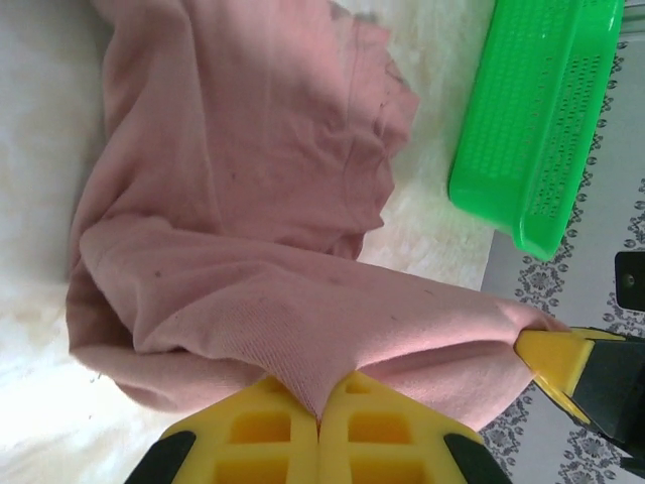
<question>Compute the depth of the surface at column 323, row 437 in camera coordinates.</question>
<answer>roughly 6.4 cm</answer>
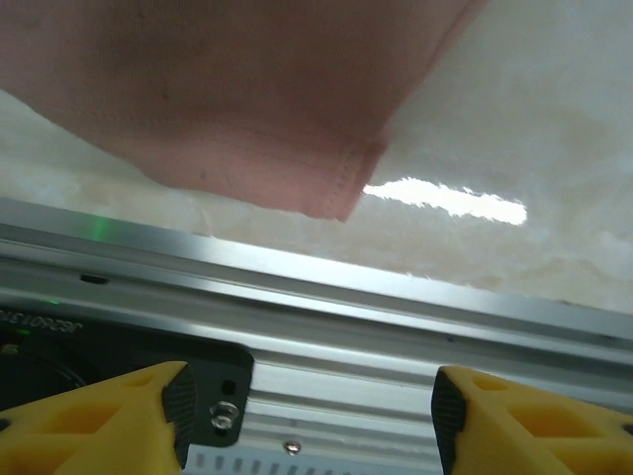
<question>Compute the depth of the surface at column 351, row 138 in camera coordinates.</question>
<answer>roughly 12.3 cm</answer>
